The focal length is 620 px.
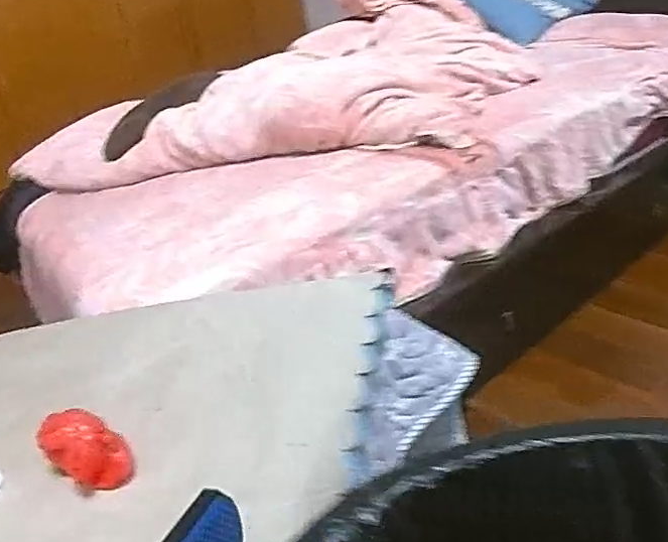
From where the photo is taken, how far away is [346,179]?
3.376ft

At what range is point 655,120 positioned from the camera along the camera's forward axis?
1.355 meters

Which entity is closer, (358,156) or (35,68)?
(358,156)

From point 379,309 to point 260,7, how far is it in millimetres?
3422

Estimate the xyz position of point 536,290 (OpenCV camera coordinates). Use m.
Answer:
(0.391, 0.036, 1.152)

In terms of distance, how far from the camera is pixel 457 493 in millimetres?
300

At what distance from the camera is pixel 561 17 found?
1967 mm

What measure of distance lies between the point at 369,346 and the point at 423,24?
3.933 feet

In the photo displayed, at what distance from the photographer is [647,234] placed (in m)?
1.382

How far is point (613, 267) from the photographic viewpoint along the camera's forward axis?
4.327 ft

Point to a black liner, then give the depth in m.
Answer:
[332, 534], 0.284 m

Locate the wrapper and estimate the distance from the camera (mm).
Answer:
(86, 450), 394 mm

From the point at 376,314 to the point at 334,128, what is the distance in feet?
2.303

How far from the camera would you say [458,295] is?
1019mm

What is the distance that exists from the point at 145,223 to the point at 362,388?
766 mm

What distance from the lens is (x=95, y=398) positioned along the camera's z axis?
515 millimetres

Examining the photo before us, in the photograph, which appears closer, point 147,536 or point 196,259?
point 147,536

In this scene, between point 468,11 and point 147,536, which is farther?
point 468,11

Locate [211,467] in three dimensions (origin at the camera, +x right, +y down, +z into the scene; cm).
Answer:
(-8.6, 12.6, 39.1)
